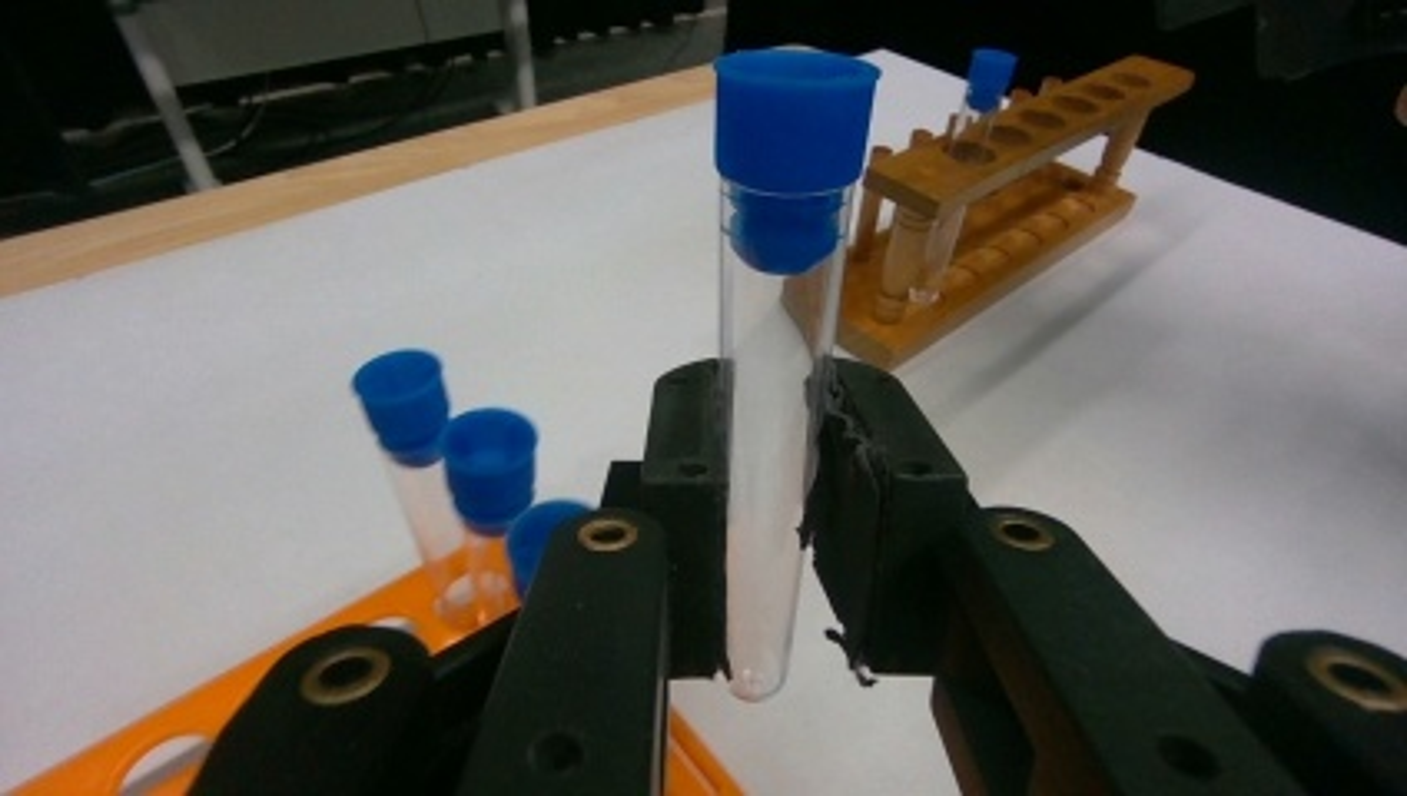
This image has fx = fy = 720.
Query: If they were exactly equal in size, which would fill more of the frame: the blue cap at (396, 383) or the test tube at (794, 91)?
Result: The test tube.
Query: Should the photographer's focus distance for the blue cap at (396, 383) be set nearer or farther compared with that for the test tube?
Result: Farther.
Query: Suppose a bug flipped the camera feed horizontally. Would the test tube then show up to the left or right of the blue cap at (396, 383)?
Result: Left.
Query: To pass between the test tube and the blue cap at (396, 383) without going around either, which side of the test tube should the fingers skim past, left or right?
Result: Left.
